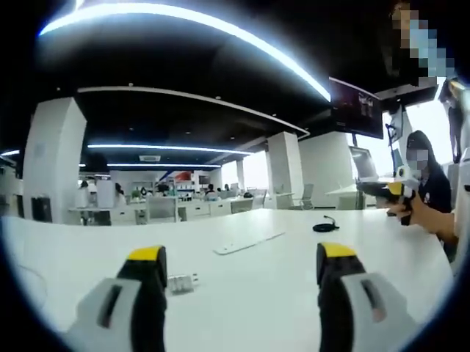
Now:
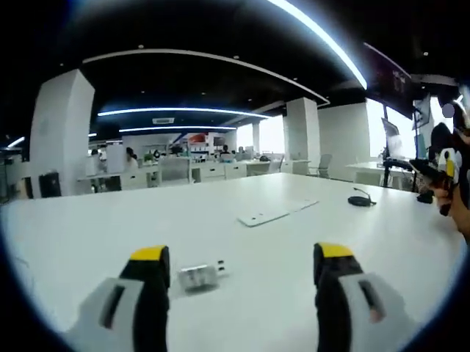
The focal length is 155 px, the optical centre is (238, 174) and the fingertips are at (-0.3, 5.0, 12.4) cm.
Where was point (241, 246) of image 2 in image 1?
[213, 267]
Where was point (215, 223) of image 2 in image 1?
[196, 253]
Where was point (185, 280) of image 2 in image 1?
[171, 285]
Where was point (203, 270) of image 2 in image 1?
[182, 278]
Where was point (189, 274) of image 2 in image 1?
[173, 280]
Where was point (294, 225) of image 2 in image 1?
[261, 252]
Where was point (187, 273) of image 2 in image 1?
[172, 280]
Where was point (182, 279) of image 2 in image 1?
[169, 283]
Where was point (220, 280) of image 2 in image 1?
[195, 288]
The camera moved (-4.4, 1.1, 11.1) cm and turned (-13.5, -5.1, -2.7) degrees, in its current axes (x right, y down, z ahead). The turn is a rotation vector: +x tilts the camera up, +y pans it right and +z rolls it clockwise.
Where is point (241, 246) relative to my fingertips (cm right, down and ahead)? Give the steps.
In image 1: (213, 267)
Lens distortion: too large to triangulate
Estimated depth ≈ 25.8 cm
Right of the camera ≈ 0.5 cm
Down from the camera ≈ 12.8 cm
From the fingertips = (right, down, depth) − fingertips = (0.5, 12.8, 25.8) − (-0.3, 5.0, 12.4) = (0.8, 7.8, 13.4) cm
Between the fingers? no
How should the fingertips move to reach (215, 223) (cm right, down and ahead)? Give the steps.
In image 1: (196, 253)
Lens distortion: too large to triangulate
Estimated depth ≈ 35.7 cm
Right of the camera ≈ -5.5 cm
Down from the camera ≈ 11.7 cm
From the fingertips = (right, down, depth) − fingertips = (-5.5, 11.7, 35.7) − (-0.3, 5.0, 12.4) = (-5.2, 6.7, 23.3) cm
Between the fingers? no
